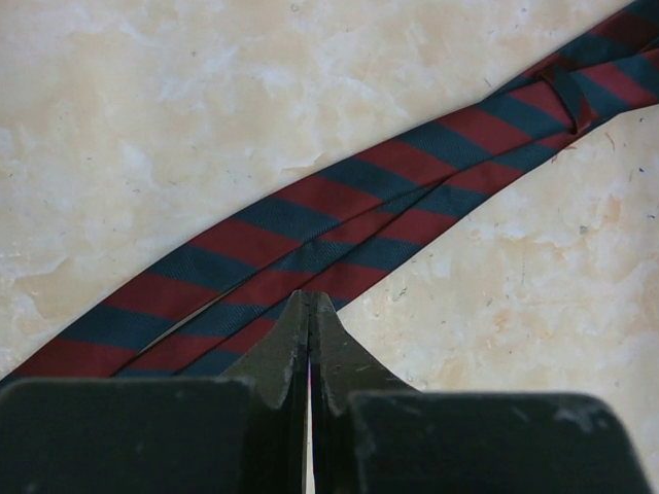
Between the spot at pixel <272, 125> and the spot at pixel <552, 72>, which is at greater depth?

spot at pixel <552, 72>

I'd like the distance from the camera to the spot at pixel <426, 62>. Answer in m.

0.274

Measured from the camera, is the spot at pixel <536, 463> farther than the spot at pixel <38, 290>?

No

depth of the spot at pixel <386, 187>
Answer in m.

0.264

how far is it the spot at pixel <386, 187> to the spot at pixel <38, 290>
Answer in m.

0.196

